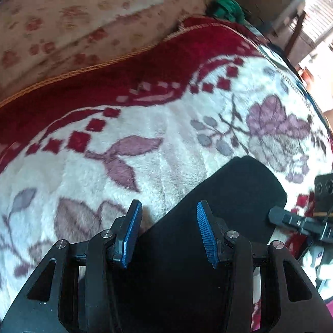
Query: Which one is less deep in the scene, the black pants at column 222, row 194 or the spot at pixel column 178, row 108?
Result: The black pants at column 222, row 194.
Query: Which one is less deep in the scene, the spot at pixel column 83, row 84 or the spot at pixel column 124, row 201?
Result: The spot at pixel column 124, row 201.
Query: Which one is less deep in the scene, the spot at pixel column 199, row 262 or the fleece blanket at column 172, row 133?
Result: The spot at pixel column 199, row 262.
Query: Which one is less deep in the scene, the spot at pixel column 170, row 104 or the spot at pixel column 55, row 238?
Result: The spot at pixel column 55, row 238.
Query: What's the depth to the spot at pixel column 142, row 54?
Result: 0.249 m.
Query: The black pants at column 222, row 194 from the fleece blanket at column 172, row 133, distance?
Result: 0.097 m.
